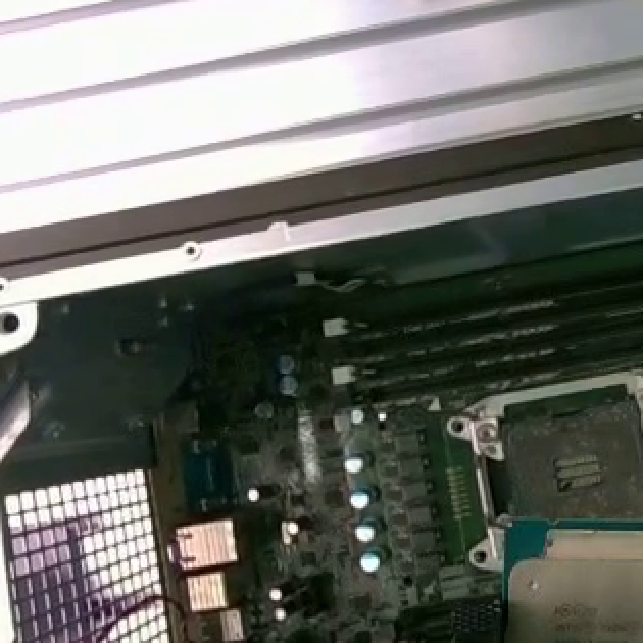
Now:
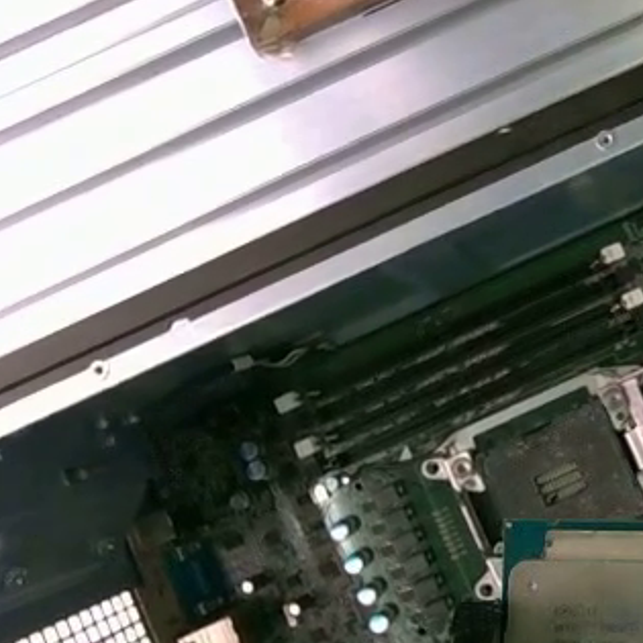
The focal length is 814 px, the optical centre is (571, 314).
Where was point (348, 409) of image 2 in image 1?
[390, 348]
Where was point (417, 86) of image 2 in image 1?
[530, 54]
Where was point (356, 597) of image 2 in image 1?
[354, 531]
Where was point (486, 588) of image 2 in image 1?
[481, 555]
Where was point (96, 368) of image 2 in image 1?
[189, 248]
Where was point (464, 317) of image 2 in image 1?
[524, 288]
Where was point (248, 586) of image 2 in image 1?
[253, 494]
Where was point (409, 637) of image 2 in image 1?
[395, 583]
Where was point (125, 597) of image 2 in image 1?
[138, 475]
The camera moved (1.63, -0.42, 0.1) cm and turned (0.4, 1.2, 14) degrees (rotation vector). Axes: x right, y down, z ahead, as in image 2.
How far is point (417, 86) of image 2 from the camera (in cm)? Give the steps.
Match in image 1: (530, 54)
Lens distortion: small
With the camera's turn undone = (530, 54) rotated by (-0.4, -1.2, -14) degrees = (452, 79)
Shift in x = 452 - 417 = 35 px
Pixels from centre = 452 - 571 = -119 px
Depth = (focal length * move right - pixels from centre * move ahead) / shift = (814 * 1.63 - (-119) * 0.1) / 35 = (1326.82 - (-11.9)) / 35 = 1338.72 / 35 = 38.2 cm
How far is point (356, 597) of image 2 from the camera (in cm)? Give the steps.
Match in image 1: (354, 531)
Lens distortion: small
With the camera's turn undone = (354, 531) rotated by (-0.4, -1.2, -14) degrees = (396, 587)
Shift in x = 396 - 356 = 40 px
Pixels from centre = 396 - 571 = -175 px
Depth = (focal length * move right - pixels from centre * move ahead) / shift = (814 * 1.63 - (-175) * 0.1) / 40 = (1326.82 - (-17.5)) / 40 = 1344.32 / 40 = 33.6 cm
